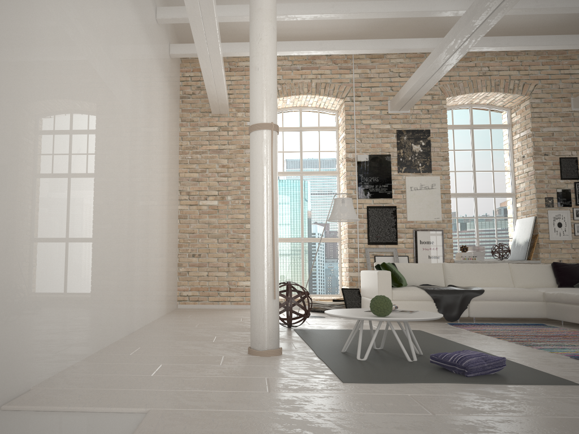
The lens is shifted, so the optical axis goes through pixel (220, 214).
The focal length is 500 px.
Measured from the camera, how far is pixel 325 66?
915 cm

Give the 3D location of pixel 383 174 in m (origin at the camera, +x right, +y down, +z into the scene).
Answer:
(2.88, -0.71, 8.86)

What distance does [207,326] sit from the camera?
6.02m

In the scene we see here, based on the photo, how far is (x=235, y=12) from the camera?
269 inches

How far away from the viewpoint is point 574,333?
215 inches

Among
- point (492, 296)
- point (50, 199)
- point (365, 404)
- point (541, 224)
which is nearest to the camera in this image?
point (365, 404)

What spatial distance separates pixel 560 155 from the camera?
874 cm

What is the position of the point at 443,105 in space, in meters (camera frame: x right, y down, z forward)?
(3.97, -1.93, 8.95)

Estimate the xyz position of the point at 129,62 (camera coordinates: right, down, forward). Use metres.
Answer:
(-0.97, -1.62, 5.37)

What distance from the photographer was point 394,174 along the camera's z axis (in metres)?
8.87

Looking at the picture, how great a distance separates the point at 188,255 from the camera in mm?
8944

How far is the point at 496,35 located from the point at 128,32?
6.88 meters

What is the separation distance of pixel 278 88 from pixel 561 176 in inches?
201

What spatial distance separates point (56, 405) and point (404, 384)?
2.01 meters

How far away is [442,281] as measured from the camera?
733 centimetres

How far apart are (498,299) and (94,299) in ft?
17.1

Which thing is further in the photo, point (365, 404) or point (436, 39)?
point (436, 39)

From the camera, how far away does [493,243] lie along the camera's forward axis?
9.32 metres

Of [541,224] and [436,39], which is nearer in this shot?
[436,39]

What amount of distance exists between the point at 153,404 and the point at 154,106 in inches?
193

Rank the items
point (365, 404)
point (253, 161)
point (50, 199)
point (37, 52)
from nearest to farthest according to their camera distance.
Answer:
1. point (365, 404)
2. point (37, 52)
3. point (50, 199)
4. point (253, 161)

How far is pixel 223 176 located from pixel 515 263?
5.22 meters

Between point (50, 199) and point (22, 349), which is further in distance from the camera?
point (50, 199)
